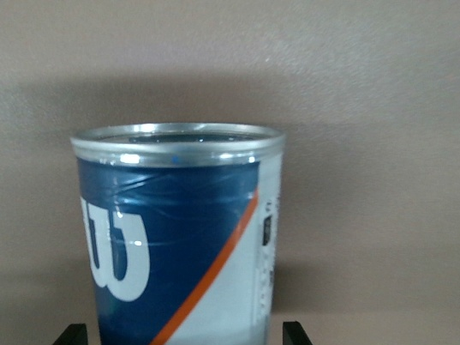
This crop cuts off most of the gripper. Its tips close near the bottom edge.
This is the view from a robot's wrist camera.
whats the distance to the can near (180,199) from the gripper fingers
around 9.3 cm
